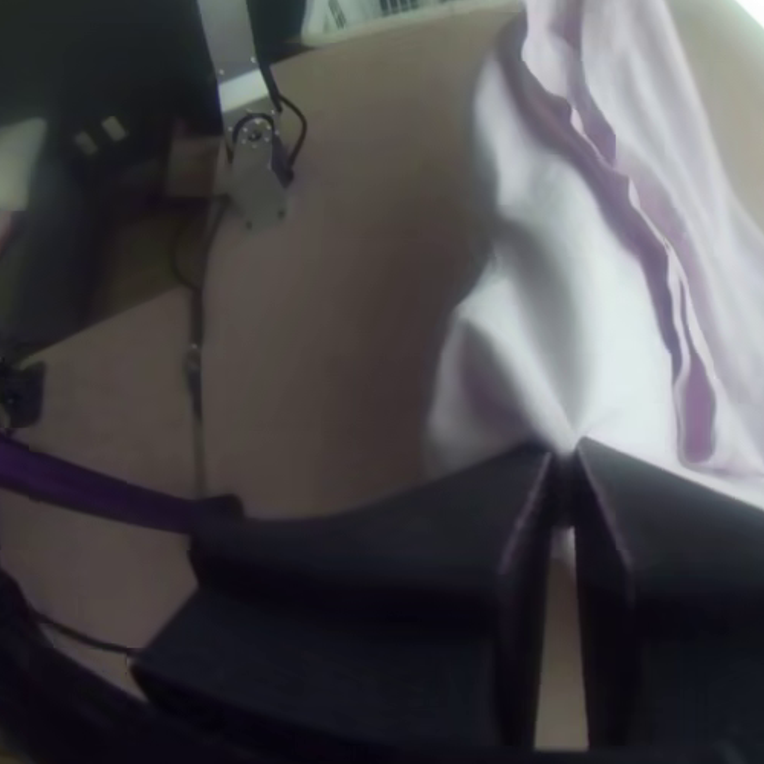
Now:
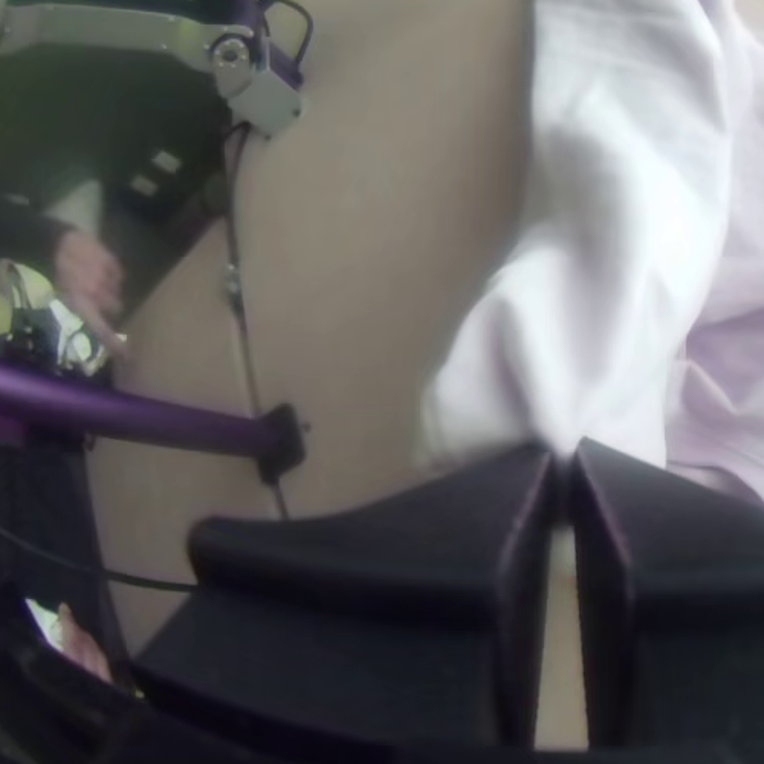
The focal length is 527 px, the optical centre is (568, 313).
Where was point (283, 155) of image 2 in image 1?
[260, 254]
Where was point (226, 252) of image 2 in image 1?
[189, 328]
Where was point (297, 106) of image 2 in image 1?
[282, 207]
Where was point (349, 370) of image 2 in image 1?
[300, 490]
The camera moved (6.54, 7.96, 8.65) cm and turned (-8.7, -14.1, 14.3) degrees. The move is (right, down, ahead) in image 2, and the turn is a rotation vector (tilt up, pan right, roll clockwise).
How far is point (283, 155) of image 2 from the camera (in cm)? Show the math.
Same point in image 1: (260, 254)
Lens distortion: too large to triangulate
Depth by eye: about 42.6 cm
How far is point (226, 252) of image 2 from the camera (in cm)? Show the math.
Same point in image 1: (189, 328)
Lens distortion: too large to triangulate
Depth by eye: about 41.8 cm
